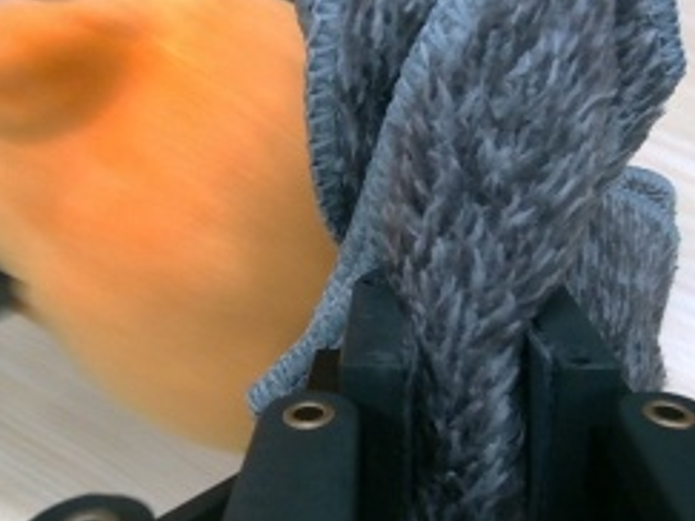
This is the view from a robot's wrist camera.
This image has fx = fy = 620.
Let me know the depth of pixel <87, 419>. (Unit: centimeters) 22.3 cm or so.
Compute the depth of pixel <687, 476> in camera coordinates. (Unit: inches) I'd say 2.2 in.
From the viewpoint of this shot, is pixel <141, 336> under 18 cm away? yes
